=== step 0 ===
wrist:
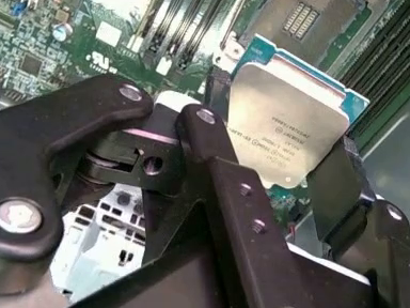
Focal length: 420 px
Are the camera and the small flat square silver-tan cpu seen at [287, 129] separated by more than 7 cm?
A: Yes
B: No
A
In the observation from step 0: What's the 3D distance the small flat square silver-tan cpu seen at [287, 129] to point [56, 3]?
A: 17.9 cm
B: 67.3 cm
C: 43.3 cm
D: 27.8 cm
A
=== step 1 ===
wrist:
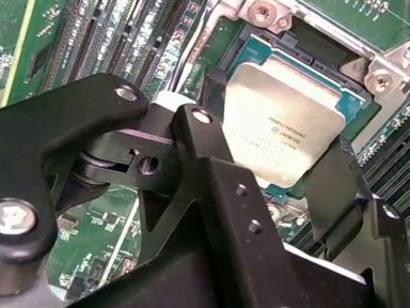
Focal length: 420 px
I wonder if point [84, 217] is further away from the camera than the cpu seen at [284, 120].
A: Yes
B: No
A
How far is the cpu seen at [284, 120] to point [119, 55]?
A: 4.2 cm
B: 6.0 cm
B
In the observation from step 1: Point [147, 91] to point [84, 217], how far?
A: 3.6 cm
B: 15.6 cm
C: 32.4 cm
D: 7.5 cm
D
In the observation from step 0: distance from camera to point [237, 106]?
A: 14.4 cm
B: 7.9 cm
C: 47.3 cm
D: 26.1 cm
A
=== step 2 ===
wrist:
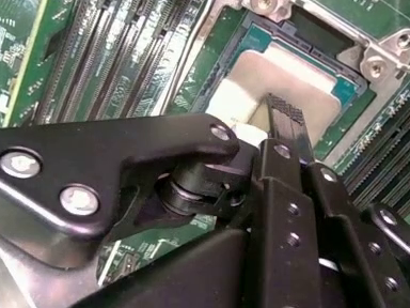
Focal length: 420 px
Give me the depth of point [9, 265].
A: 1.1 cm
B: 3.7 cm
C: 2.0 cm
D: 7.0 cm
D
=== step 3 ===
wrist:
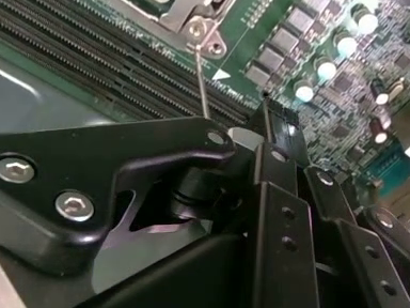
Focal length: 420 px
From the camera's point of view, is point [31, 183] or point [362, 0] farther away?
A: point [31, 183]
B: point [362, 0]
B
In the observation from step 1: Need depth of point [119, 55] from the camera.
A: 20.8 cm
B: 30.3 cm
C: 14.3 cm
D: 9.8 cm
C
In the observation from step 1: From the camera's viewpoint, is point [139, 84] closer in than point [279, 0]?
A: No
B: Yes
A
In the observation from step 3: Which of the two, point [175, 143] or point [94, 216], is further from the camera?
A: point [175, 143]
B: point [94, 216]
A
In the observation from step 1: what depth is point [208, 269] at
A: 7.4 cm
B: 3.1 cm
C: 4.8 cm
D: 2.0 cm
A
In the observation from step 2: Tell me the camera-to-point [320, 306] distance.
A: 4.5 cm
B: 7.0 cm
B
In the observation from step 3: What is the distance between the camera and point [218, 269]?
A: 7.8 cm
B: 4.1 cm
A
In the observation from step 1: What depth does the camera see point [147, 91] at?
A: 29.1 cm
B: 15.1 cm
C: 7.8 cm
B
